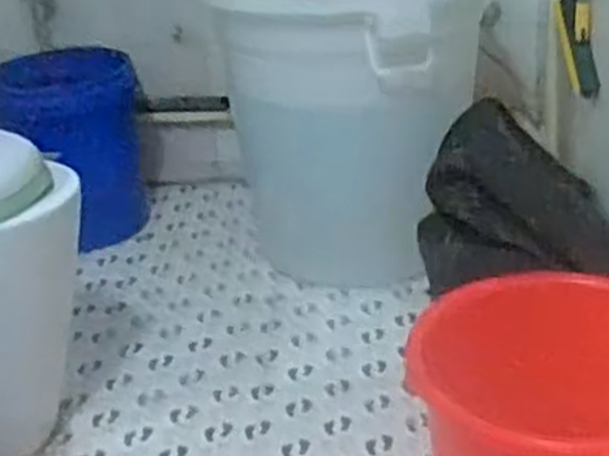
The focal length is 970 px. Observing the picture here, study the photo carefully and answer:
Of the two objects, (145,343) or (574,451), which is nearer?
(574,451)

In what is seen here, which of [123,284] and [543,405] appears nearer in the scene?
[543,405]

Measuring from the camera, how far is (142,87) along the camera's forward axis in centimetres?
213.0

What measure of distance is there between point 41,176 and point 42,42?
82.2 centimetres

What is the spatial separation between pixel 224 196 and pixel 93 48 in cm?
42.1

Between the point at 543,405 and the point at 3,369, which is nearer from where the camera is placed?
the point at 543,405

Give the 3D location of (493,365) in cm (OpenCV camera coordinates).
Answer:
(21.2, 15.4, 108.0)

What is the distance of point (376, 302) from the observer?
169.3 centimetres

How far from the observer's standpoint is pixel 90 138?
205.0 centimetres

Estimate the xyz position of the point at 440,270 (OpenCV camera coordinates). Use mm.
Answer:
(229, 72, 1625)

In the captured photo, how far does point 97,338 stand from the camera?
1.655m

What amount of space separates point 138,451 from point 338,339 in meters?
0.380

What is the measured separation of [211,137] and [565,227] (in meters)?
0.961

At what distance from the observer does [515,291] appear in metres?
1.066

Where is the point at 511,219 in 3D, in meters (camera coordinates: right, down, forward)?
(0.336, -0.014, 1.551)

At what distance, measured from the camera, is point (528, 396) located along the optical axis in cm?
107.6

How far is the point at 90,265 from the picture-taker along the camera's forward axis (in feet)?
6.309

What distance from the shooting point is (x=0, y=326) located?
1.310 meters

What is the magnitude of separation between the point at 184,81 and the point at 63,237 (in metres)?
0.851

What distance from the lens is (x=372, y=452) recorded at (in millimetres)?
1352

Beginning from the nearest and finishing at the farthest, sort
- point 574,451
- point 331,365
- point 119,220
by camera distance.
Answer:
point 574,451
point 331,365
point 119,220

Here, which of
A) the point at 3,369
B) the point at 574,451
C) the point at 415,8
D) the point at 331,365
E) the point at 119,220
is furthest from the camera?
the point at 119,220

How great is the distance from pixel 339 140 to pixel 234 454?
0.691 m
